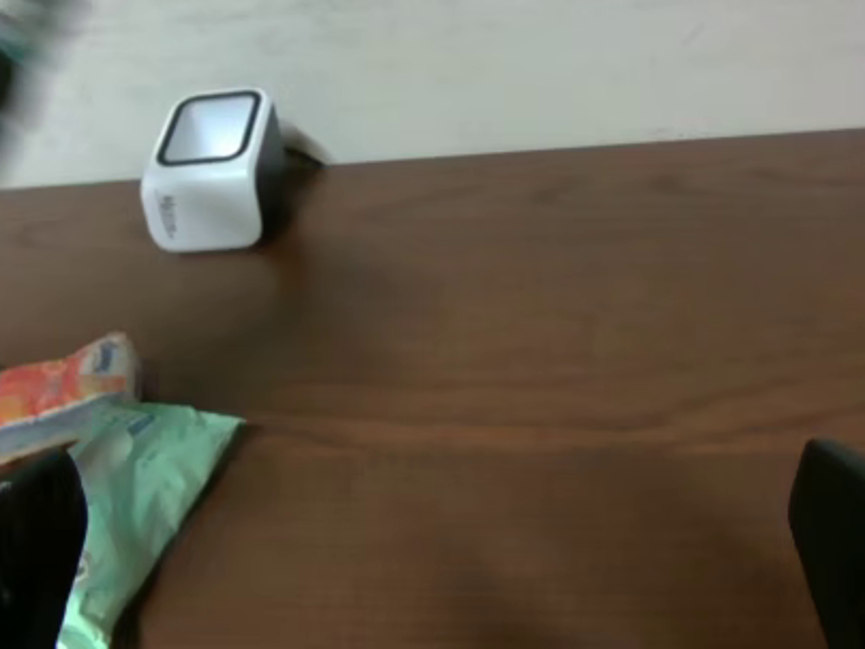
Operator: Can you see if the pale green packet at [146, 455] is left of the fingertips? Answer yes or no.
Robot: Yes
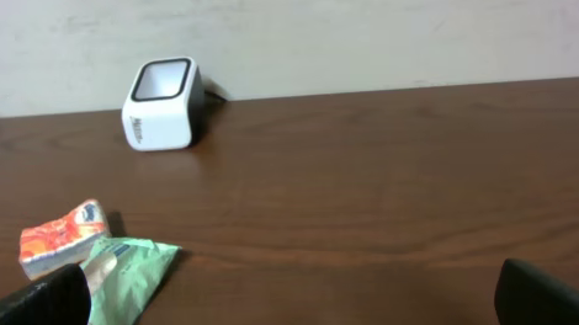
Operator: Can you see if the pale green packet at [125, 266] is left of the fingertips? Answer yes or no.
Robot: Yes
